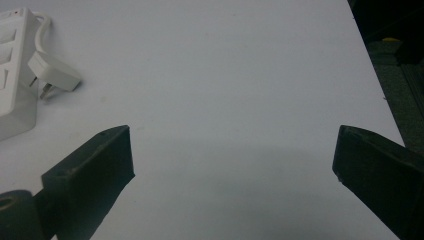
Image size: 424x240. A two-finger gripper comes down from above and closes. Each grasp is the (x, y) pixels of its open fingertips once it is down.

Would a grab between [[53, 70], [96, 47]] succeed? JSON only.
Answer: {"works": false, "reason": "finger_hits_object"}

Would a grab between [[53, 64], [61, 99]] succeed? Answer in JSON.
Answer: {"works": true}

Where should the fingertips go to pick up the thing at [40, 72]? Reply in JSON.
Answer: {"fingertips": [[36, 92], [84, 66]]}

